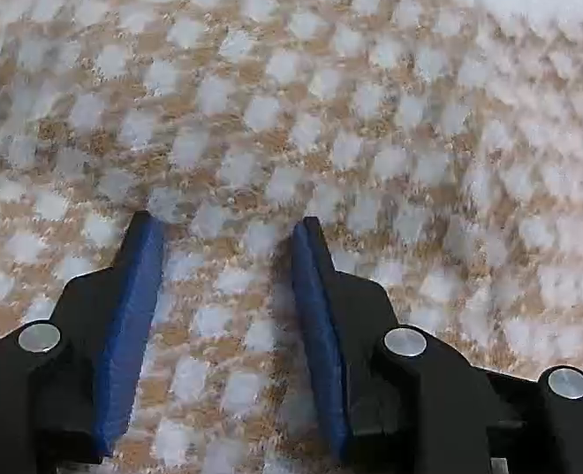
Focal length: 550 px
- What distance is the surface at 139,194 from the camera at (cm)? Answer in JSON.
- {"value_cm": 11.8}
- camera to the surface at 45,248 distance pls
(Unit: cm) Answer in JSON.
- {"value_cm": 11.0}
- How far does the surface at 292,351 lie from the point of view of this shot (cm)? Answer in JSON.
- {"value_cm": 10.9}
